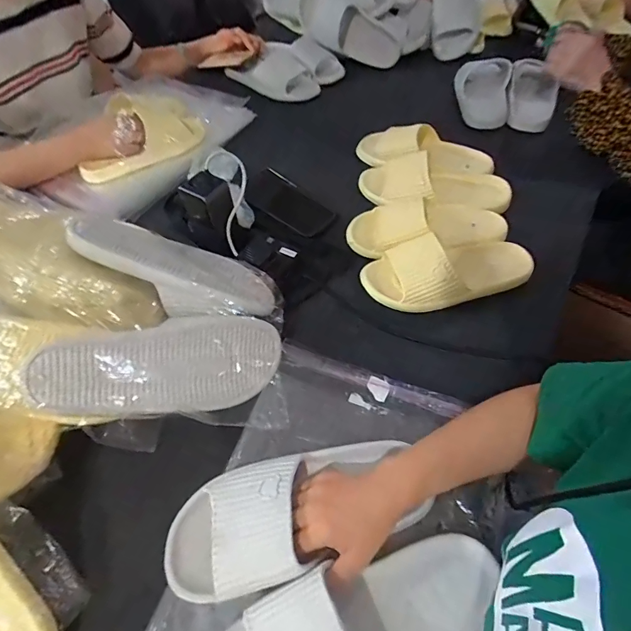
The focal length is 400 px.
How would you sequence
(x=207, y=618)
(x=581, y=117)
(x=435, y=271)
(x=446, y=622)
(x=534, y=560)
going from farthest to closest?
(x=581, y=117)
(x=435, y=271)
(x=207, y=618)
(x=446, y=622)
(x=534, y=560)

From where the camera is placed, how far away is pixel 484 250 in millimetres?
603

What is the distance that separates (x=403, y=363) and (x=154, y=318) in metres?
0.322

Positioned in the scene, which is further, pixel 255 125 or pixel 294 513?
pixel 255 125

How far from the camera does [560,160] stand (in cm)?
77.5

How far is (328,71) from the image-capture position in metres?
0.965

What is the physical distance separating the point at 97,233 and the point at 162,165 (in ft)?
1.009

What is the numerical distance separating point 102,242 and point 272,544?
0.385 meters

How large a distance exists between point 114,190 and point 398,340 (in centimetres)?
59.1

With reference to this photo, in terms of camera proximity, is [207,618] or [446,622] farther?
[207,618]

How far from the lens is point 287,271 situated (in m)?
0.586

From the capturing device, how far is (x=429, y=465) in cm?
39.4

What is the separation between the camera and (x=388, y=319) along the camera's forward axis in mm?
556

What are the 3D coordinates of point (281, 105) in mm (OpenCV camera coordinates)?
(-82, -509, 958)

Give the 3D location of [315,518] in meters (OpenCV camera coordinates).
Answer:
(0.000, 0.185, 0.362)

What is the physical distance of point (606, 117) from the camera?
2.445ft

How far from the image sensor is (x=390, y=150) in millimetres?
745

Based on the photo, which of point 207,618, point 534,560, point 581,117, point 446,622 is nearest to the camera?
point 534,560

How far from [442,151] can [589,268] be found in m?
0.568

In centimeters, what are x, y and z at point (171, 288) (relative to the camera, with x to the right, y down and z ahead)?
(-17.5, -3.3, 48.5)

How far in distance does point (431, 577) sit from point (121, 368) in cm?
36.7

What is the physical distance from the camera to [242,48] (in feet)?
3.328

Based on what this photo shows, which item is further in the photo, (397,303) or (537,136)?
(537,136)
